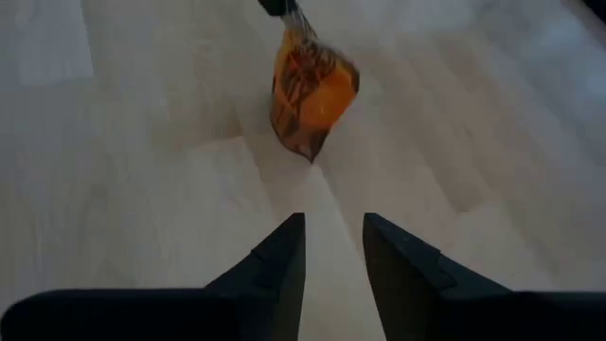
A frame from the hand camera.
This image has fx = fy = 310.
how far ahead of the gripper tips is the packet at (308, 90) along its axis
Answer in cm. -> 7.9 centimeters
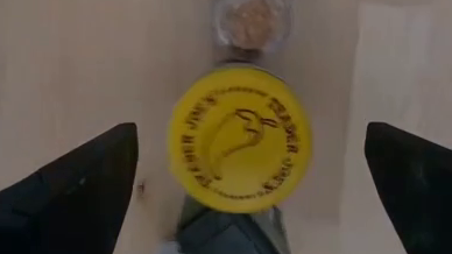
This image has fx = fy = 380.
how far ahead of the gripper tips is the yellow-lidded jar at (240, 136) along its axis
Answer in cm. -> 1.1 centimeters
